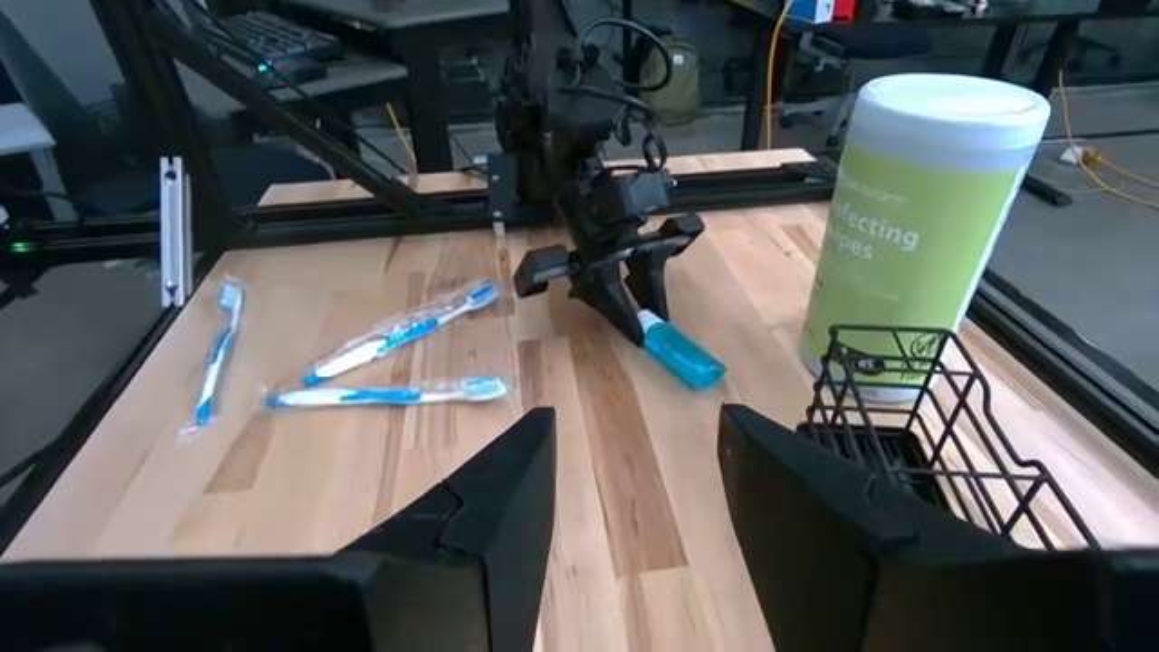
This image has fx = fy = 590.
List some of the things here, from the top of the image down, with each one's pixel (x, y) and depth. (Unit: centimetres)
- black keyboard: [258, 37], 113.7 cm
- black office chair: [844, 47], 252.1 cm
- green backpack: [678, 102], 343.4 cm
- black office chair: [104, 154], 161.0 cm
- disinfecting wipes canister: [931, 169], 33.8 cm
- blue white toothbrush: [486, 292], 55.6 cm
- blue white toothbrush: [230, 294], 55.5 cm
- blue white toothbrush: [469, 388], 45.3 cm
- black wire basket: [909, 406], 43.5 cm

